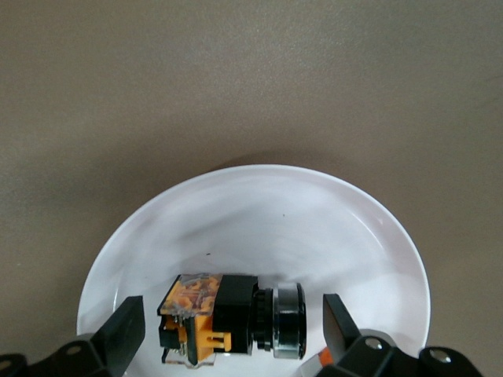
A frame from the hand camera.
Question: my fingertips and the small black-and-orange switch seen at x=228, y=317, less than 0.016 meters apart?
A: No B: Yes
Answer: A

